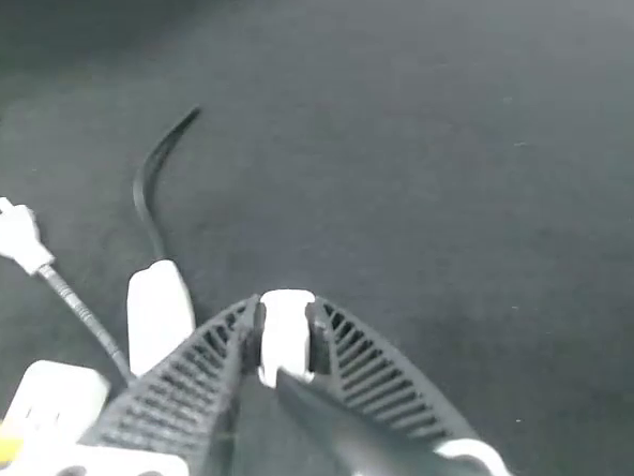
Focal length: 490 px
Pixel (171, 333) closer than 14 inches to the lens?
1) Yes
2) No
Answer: 1
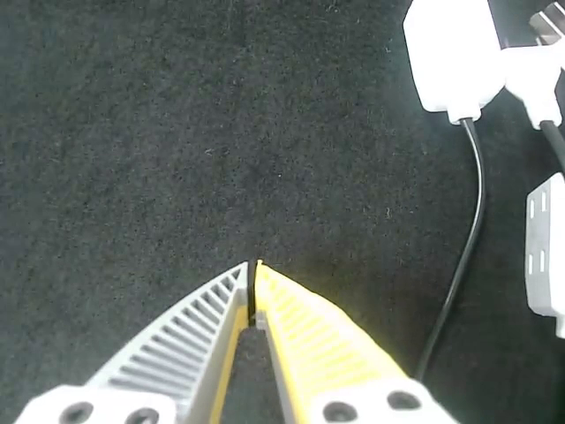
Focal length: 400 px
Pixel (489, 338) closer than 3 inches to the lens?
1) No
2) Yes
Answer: 1
